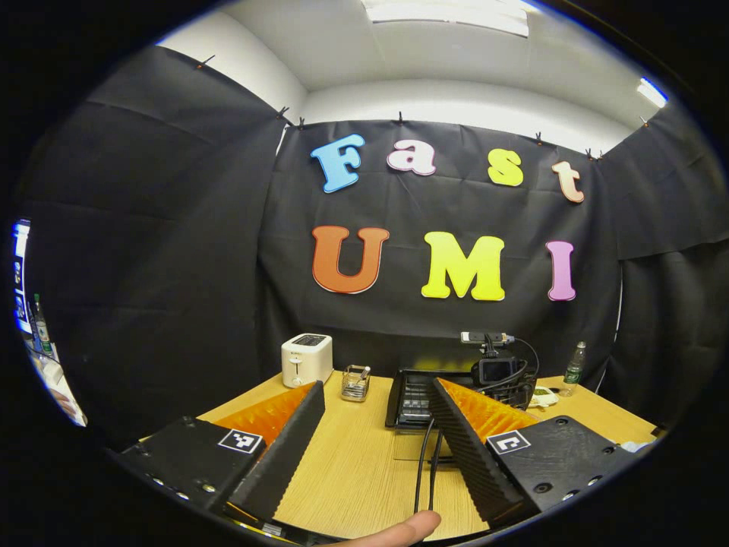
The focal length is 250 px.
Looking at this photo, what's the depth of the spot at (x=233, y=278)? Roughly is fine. It's about 87 centimeters away.
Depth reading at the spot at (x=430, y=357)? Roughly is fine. Estimated at 85 centimeters.
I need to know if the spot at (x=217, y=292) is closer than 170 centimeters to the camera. yes
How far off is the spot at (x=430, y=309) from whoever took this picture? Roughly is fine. Its depth is about 89 centimeters.
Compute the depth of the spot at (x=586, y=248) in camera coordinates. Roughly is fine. The camera is 77 centimeters from the spot at (x=586, y=248).
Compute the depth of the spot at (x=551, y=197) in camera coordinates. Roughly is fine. The camera is 86 centimeters from the spot at (x=551, y=197).
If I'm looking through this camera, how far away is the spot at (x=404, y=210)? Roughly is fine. Around 98 centimeters.
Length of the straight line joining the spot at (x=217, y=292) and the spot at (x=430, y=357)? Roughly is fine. roughly 86 centimeters
